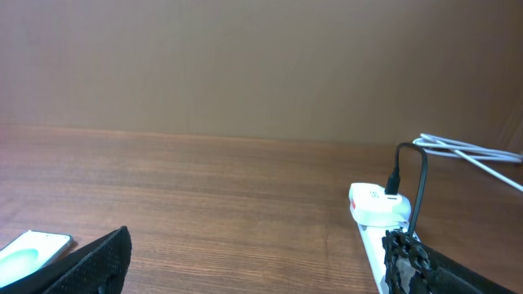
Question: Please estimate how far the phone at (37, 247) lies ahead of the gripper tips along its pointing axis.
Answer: 0.162 metres

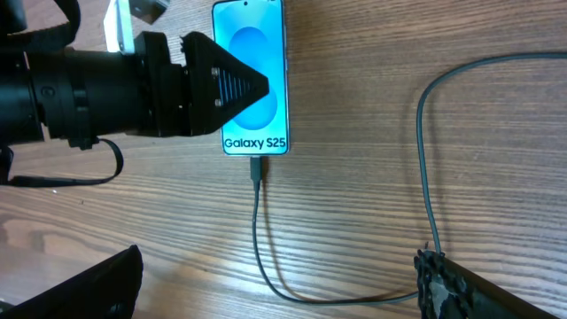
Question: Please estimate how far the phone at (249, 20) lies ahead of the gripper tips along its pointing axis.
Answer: 0.221 metres

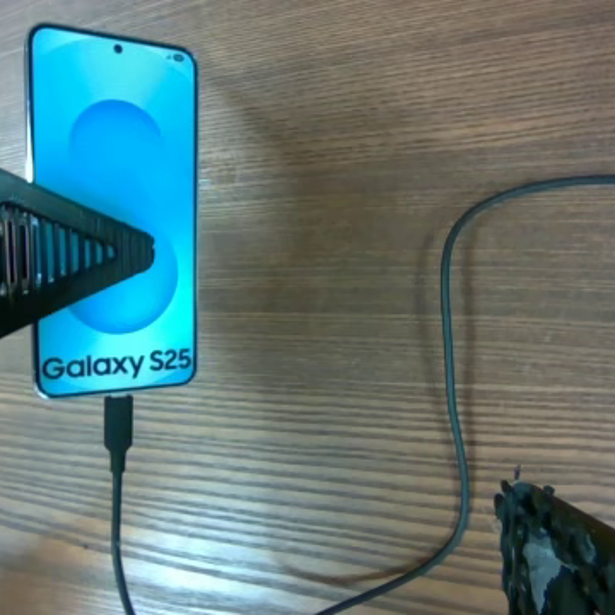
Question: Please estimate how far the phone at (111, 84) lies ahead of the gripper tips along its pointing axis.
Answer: 0.160 metres

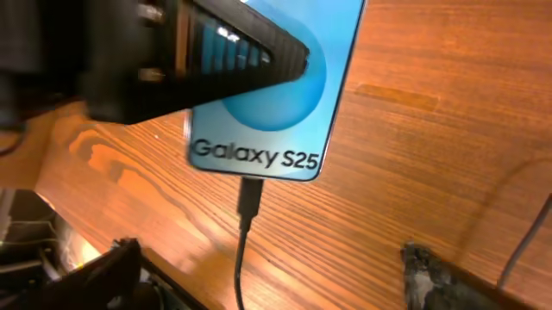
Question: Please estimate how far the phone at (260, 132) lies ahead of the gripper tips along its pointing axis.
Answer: 0.060 metres

